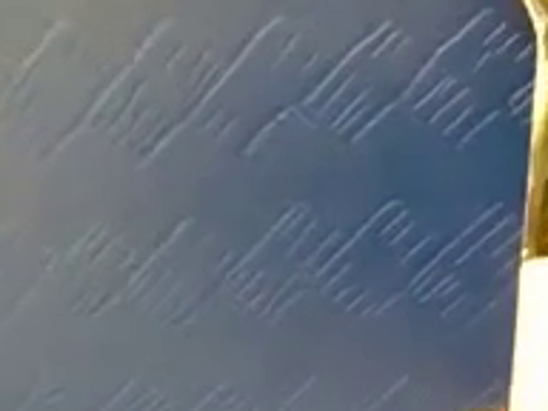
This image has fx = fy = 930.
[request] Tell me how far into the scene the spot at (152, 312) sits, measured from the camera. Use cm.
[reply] 12.7
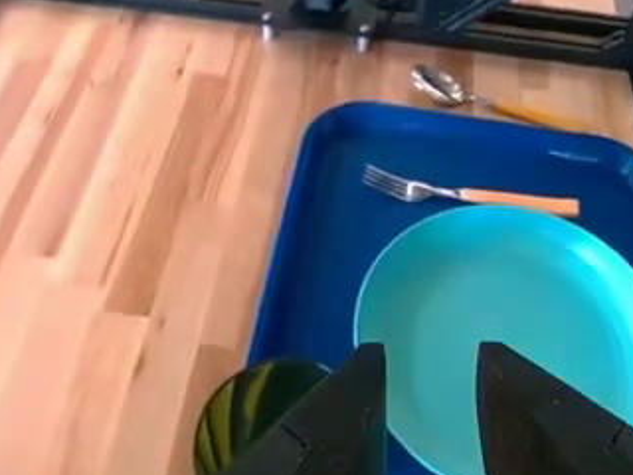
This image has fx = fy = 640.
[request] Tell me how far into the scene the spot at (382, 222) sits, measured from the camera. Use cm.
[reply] 59.1
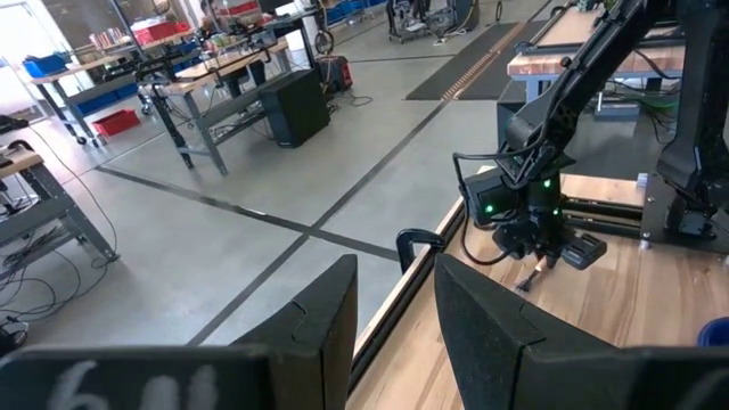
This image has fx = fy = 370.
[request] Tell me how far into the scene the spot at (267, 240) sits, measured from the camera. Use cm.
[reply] 244.9
